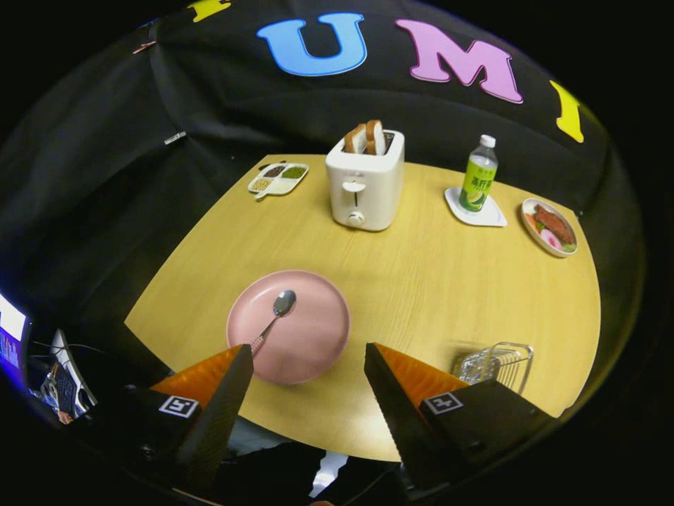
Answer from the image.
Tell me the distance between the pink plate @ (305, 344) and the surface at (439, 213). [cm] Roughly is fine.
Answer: I'd say 43 cm.
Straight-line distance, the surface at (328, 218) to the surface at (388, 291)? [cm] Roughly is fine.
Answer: They're about 24 cm apart.
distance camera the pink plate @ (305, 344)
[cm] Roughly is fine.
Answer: It's about 31 cm away.
